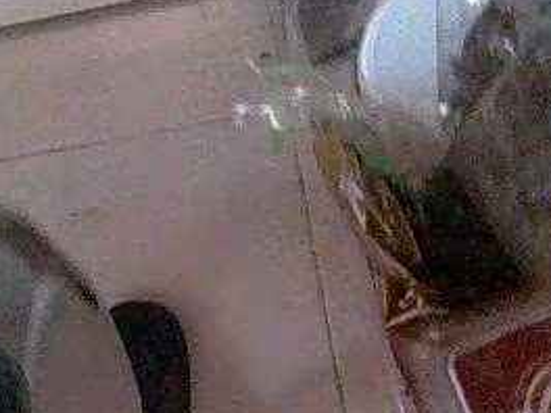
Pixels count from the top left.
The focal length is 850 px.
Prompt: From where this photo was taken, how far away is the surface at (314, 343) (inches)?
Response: approximately 24.5in

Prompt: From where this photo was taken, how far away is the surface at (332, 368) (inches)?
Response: approximately 24.4in

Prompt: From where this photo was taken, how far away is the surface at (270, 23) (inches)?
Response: approximately 24.4in

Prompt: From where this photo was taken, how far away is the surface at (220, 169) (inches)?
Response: approximately 24.8in

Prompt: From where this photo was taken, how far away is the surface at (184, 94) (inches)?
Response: approximately 24.5in

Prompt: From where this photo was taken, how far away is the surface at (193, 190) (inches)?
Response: approximately 24.8in

